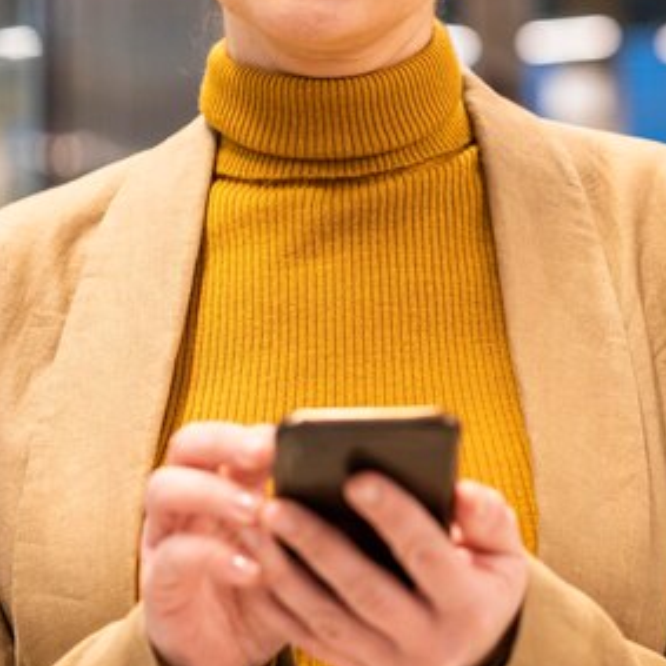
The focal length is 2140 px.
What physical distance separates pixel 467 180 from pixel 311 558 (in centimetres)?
57

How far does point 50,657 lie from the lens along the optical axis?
143 cm

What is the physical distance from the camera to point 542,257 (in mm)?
1525

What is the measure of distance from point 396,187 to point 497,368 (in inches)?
6.4

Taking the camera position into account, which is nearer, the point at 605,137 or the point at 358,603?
the point at 358,603

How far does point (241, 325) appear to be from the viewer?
1546 millimetres

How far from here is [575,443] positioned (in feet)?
4.72

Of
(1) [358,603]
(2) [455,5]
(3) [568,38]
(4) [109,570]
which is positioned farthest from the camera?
(3) [568,38]

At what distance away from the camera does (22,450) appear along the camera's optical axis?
1.47 meters

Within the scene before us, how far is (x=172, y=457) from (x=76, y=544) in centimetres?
26

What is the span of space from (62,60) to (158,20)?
0.33 metres

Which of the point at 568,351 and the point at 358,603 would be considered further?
the point at 568,351

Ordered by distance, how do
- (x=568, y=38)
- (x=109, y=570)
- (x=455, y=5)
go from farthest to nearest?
(x=568, y=38), (x=455, y=5), (x=109, y=570)

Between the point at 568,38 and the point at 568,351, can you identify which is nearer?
the point at 568,351

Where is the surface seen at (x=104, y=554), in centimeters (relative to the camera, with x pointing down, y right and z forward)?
(15, -15, 142)

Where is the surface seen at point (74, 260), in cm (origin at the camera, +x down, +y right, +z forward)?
(-5, -19, 158)

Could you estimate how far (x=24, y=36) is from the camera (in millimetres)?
4356

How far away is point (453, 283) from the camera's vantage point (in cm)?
156

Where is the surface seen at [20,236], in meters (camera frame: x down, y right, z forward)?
(-0.07, -0.23, 1.57)

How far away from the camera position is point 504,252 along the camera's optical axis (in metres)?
1.53

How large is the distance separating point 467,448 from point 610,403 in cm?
11

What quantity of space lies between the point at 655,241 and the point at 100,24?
316cm

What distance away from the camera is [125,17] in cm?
462
